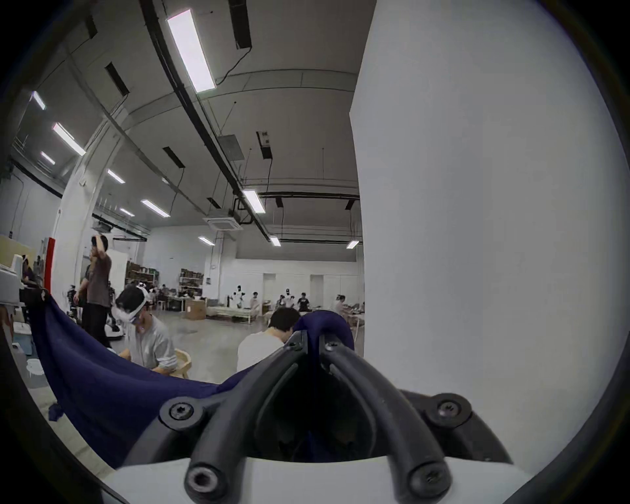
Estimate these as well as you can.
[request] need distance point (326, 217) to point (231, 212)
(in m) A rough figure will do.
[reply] 5.1 metres.
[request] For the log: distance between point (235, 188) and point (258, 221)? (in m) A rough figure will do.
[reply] 2.3 metres.
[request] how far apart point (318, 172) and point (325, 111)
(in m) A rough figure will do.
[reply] 2.4 metres.
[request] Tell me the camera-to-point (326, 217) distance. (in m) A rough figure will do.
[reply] 9.1 metres.
